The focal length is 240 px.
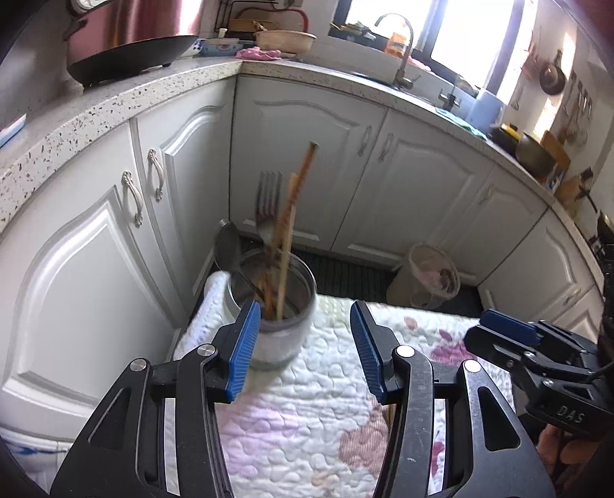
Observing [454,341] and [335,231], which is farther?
[335,231]

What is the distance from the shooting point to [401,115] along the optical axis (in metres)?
0.570

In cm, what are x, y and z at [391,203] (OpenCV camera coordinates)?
(32.2, -17.2, 81.7)

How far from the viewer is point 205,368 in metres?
0.069

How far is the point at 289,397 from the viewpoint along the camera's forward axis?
0.815 feet

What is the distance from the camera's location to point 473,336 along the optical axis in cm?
11.3

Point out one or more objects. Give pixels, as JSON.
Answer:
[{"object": "spoon", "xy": [226, 249]}, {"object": "steel holder", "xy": [277, 305]}, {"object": "fork", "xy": [268, 207]}]

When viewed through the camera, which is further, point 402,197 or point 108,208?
point 402,197

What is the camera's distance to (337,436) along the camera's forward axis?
0.727 feet

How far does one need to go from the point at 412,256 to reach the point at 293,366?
0.778 metres

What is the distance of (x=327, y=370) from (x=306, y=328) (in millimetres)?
102

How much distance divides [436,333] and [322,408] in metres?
0.230

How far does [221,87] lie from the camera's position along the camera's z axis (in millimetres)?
474

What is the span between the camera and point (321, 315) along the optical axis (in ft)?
1.090

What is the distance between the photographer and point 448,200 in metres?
0.758

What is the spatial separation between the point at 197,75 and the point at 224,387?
487 mm

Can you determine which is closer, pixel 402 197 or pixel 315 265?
pixel 402 197

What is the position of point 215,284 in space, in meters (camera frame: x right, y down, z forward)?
(-0.136, 0.052, 0.346)
